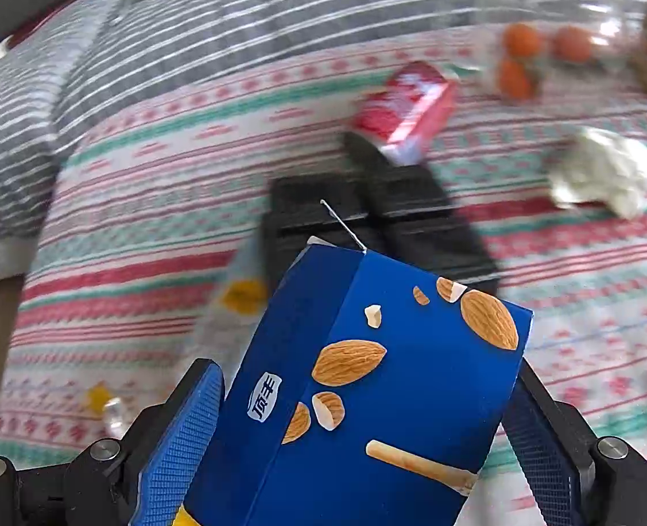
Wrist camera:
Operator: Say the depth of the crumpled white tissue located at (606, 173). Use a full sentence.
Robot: Relative to the camera, the crumpled white tissue located at (606, 173) sits at a depth of 19cm.
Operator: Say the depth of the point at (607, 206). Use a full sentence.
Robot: Relative to the camera, the point at (607, 206) sits at a depth of 21cm.
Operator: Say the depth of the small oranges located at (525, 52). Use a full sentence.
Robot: Relative to the camera, the small oranges located at (525, 52) sits at a depth of 24cm.
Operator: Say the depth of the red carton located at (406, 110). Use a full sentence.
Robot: Relative to the camera, the red carton located at (406, 110) sits at a depth of 24cm.
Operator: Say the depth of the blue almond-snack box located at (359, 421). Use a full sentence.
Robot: Relative to the camera, the blue almond-snack box located at (359, 421) sits at a depth of 9cm.
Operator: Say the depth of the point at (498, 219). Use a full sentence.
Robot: Relative to the camera, the point at (498, 219) sits at a depth of 23cm.
